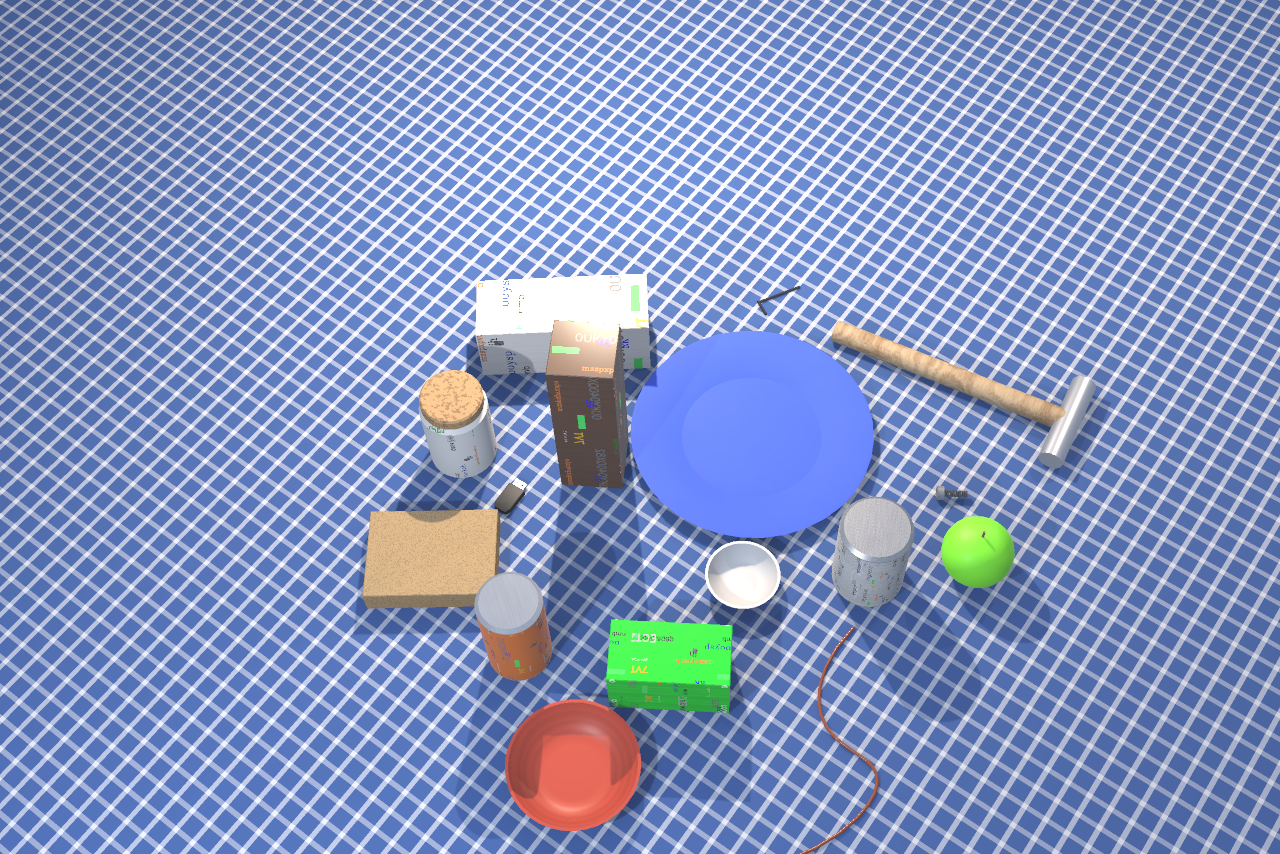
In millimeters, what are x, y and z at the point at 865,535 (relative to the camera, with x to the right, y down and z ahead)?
(222, 107, 1536)

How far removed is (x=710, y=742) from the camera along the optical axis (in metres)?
1.544

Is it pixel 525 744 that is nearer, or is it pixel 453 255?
pixel 525 744

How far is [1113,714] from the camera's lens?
1.547m

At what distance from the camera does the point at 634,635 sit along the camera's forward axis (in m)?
1.530

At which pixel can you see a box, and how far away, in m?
(430, 557), 1.627 m

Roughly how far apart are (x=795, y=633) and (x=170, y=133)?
103.4cm

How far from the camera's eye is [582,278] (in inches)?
68.85

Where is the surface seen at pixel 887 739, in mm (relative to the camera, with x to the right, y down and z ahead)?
(244, 308, 1540)

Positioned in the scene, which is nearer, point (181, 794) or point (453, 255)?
point (181, 794)

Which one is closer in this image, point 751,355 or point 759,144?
point 751,355

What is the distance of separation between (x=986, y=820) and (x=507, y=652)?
48.8 cm

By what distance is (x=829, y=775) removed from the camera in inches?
59.96

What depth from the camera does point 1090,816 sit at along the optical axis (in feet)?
4.901

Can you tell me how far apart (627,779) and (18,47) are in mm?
1306

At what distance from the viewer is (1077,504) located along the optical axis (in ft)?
5.482

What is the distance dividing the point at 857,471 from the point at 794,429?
0.089m

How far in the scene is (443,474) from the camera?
5.625ft
